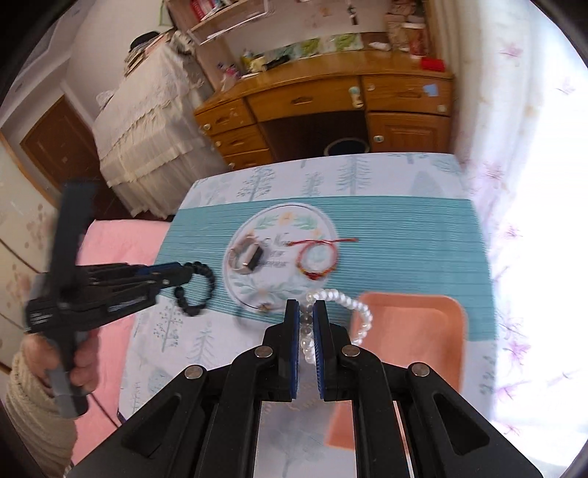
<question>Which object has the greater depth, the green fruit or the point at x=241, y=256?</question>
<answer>Not in this picture</answer>
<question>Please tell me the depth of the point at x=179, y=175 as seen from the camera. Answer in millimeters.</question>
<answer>1241</answer>
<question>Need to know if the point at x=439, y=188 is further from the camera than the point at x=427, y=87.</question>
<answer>No</answer>
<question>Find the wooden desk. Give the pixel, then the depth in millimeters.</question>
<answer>x=322, y=107, 774 millimetres</answer>
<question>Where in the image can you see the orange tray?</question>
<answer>x=415, y=331</answer>
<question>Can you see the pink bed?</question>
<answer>Yes</answer>
